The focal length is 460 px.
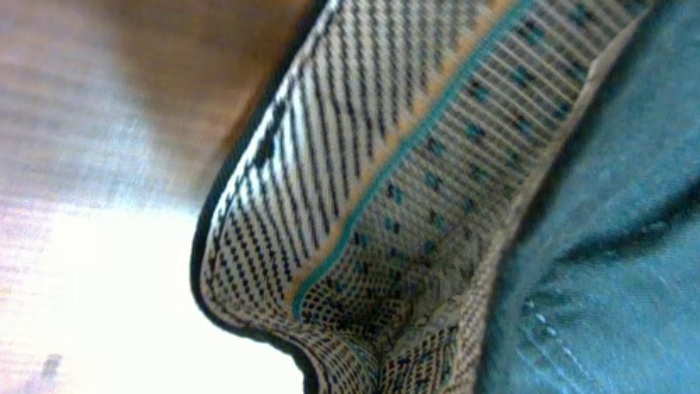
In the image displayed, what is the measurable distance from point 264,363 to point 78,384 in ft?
0.137

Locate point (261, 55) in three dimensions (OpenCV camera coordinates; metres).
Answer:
(-0.012, -0.019, 0.062)

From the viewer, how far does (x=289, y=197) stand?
0.072m

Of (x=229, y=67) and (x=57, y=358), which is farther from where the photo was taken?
(x=57, y=358)

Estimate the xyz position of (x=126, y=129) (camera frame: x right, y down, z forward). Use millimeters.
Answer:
(-32, -10, 67)

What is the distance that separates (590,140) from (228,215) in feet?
0.193

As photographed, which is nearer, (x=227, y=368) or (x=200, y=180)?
(x=200, y=180)

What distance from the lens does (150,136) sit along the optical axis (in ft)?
0.224

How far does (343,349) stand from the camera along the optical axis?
0.081m

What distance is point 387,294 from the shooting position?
3.33 inches

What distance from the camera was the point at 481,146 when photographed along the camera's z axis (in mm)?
71

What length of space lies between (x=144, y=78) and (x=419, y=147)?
0.040m

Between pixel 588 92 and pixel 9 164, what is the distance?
8.8 centimetres

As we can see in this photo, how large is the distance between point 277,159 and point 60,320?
0.059 meters

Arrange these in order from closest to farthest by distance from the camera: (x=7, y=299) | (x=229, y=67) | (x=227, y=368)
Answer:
1. (x=229, y=67)
2. (x=7, y=299)
3. (x=227, y=368)

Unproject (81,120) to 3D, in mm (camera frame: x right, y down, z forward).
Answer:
(-38, -11, 66)

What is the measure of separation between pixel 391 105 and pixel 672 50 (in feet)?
0.141

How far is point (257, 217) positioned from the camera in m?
0.073

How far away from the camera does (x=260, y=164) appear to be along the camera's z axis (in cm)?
6.9

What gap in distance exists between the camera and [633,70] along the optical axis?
2.61 inches

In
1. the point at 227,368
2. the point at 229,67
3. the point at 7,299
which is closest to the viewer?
the point at 229,67

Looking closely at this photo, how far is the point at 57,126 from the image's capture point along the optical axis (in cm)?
6.6

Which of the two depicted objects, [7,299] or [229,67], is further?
[7,299]
